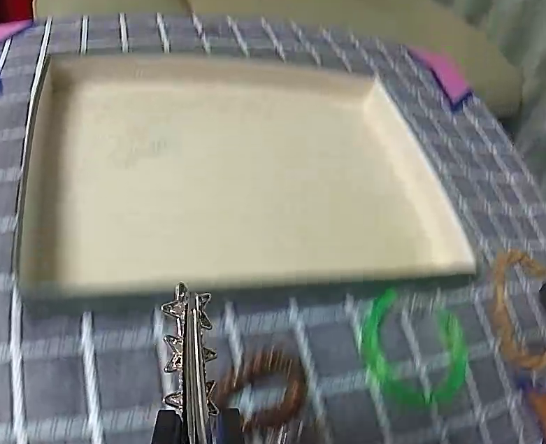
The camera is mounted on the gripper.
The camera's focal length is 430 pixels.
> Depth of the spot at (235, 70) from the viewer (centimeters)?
About 35.2 cm
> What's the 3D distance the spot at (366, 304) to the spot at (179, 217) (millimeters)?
About 131 mm
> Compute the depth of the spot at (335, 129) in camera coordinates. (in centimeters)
About 37.0 cm
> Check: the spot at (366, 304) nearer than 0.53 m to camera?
Yes
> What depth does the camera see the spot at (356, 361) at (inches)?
About 9.6 in
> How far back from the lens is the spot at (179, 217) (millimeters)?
About 264 mm
